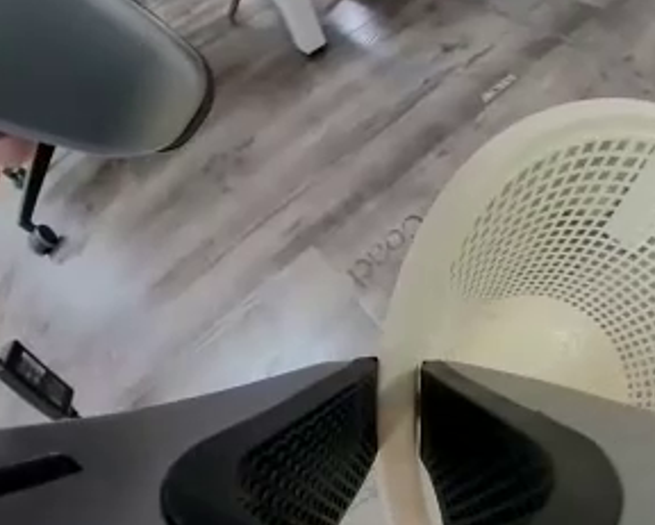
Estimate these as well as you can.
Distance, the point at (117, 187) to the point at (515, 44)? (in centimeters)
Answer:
88.2 centimeters
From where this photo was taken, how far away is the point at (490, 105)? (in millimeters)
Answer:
460 millimeters
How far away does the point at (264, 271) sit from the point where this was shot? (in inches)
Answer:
19.4 inches
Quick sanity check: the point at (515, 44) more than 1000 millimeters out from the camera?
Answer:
No
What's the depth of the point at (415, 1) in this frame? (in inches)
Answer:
25.0 inches
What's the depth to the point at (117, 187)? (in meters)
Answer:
0.707 meters
